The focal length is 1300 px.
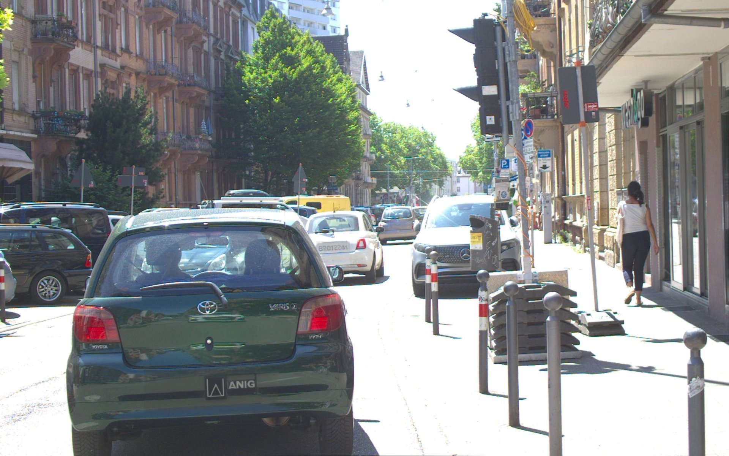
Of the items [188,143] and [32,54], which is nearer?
[32,54]

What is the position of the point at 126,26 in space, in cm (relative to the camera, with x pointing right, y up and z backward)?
(-1220, 1014, -6732)

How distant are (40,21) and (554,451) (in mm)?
45770

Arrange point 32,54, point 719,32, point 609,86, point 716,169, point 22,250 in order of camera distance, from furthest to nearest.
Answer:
point 32,54
point 22,250
point 609,86
point 716,169
point 719,32

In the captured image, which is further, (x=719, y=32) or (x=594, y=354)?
(x=594, y=354)

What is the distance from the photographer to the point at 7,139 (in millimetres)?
48868

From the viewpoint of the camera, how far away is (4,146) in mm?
46385

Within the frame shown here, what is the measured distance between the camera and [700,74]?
660 inches

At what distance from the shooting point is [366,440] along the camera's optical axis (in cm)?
844

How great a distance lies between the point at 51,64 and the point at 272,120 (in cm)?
2500

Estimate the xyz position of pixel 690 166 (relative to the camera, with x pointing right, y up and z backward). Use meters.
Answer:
(3.81, 0.66, -15.09)

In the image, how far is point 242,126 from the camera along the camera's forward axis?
79.4 metres

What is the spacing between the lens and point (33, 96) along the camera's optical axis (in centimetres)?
5196

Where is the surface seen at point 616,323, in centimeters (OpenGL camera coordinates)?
(293, -115, -1502)

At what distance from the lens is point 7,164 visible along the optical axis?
45425 millimetres

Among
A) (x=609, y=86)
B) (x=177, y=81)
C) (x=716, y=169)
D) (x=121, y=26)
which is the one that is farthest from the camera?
(x=177, y=81)

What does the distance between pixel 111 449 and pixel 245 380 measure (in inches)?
39.1

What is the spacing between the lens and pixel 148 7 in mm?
67694

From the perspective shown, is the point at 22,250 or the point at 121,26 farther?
the point at 121,26

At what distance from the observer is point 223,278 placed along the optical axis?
7939mm

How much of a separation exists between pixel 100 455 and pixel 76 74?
52951mm

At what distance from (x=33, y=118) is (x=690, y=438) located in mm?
46992

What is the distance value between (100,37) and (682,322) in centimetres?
5069
